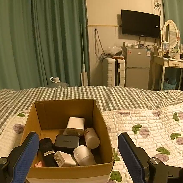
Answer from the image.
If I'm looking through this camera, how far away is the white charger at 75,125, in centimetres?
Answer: 36.8 centimetres
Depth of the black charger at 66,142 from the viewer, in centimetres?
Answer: 33.5 centimetres
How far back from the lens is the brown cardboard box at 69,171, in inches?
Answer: 8.1 inches
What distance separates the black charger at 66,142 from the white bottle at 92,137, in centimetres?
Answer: 6.9 centimetres
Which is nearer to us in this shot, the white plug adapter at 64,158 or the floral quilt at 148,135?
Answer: the white plug adapter
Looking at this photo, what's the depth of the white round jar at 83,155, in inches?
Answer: 11.5 inches
